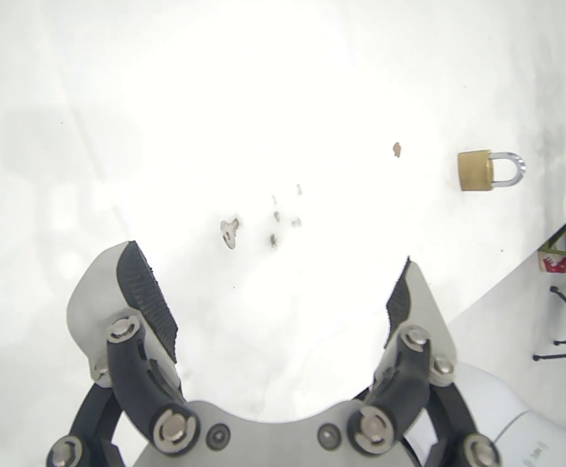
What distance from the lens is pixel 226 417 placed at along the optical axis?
0.189ft

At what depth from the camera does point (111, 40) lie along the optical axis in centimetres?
14.9

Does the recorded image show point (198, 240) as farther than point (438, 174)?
No

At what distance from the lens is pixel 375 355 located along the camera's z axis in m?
0.28

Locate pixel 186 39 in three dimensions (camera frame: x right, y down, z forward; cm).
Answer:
(-6.1, -12.2, 16.6)

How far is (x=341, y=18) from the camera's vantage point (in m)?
0.21

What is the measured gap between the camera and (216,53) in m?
0.17

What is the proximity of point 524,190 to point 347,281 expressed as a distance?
0.35m

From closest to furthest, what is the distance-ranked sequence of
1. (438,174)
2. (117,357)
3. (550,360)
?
(117,357)
(438,174)
(550,360)

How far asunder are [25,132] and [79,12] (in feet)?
0.24

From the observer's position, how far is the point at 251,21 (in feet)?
0.60

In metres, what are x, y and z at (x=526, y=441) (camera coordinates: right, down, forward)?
(0.299, 0.252, 0.271)

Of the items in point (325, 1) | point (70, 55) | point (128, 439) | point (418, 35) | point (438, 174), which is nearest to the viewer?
point (70, 55)

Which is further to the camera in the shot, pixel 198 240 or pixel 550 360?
pixel 550 360

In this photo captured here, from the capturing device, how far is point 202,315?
19.3 centimetres

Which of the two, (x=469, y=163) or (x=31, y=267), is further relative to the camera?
(x=469, y=163)

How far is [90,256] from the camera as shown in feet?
0.52

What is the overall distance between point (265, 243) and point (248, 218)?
0.02 meters

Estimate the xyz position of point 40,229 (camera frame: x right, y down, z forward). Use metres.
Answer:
(-0.141, -0.003, 0.145)

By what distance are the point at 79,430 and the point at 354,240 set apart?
0.745 ft

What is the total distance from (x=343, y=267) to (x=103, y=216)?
0.19 m

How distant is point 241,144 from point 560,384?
180.18 inches

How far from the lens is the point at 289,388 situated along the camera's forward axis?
23.7cm
